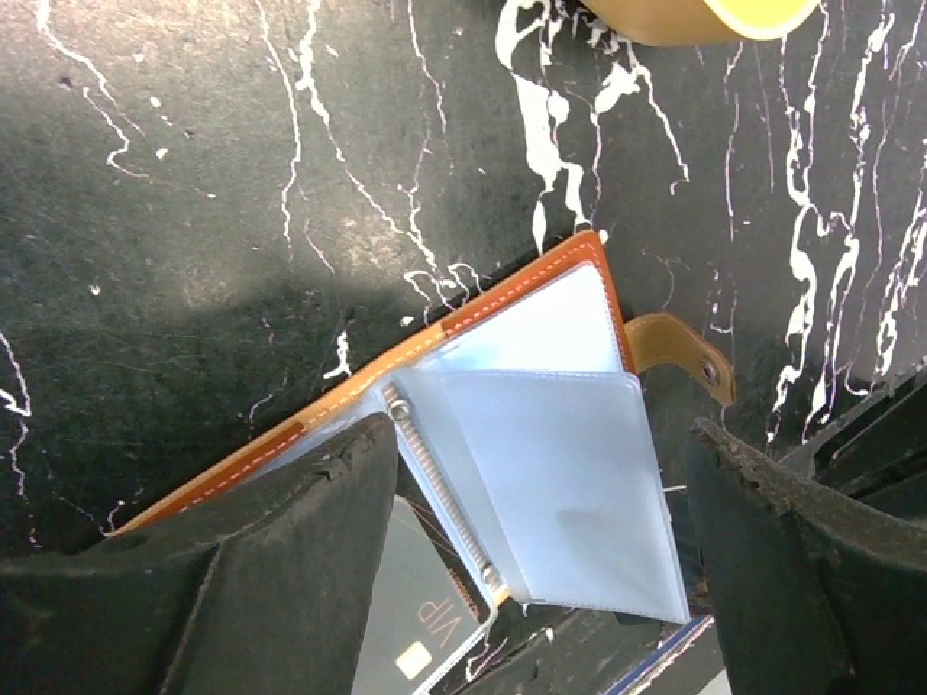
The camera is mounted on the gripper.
From the end effector fingertips to the card holder near [530, 440] it is 21 millimeters.
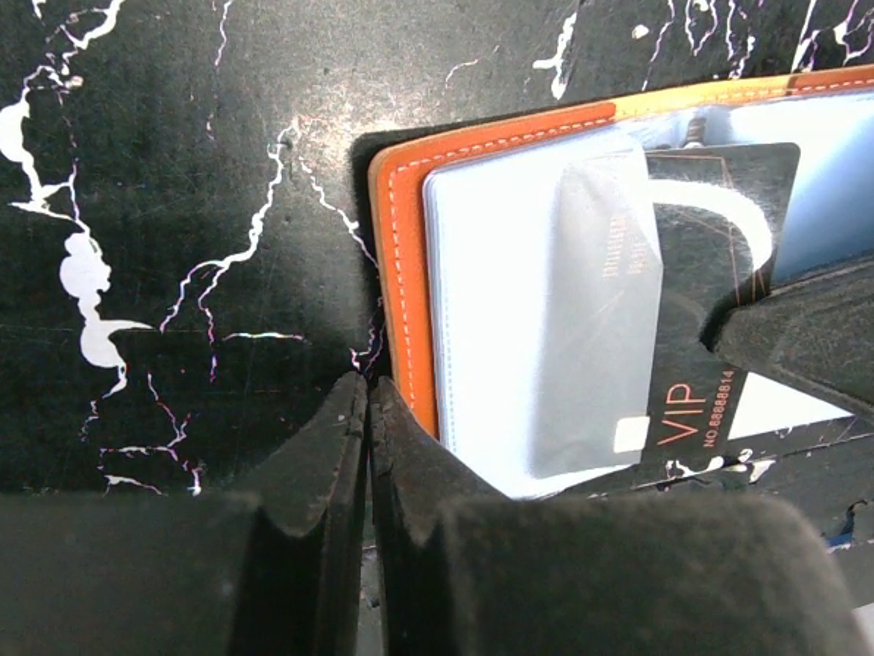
From the end effector fingertips to the orange-brown leather cover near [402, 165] it is 54 millimeters.
